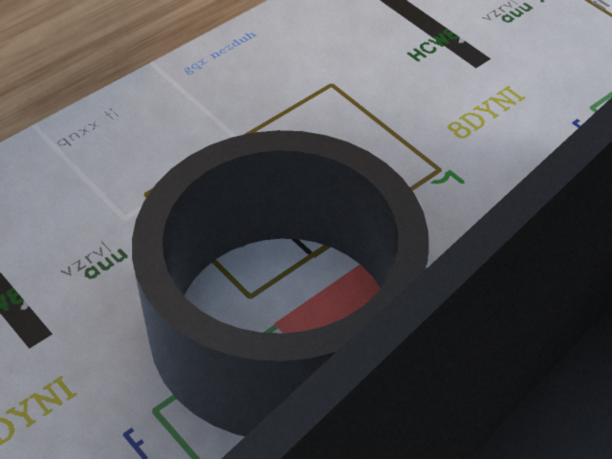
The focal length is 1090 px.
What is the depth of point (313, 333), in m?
0.327
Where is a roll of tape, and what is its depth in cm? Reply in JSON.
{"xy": [251, 209], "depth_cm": 39.7}
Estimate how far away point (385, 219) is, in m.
0.368
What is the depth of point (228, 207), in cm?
39.0
